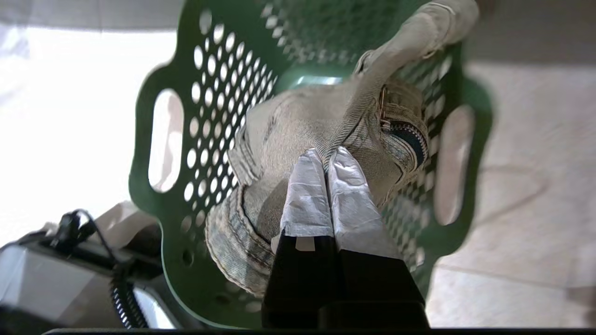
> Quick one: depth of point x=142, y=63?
around 65.2 cm
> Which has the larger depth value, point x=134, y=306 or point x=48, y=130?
point x=48, y=130
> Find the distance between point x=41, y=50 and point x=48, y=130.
around 18.4 cm
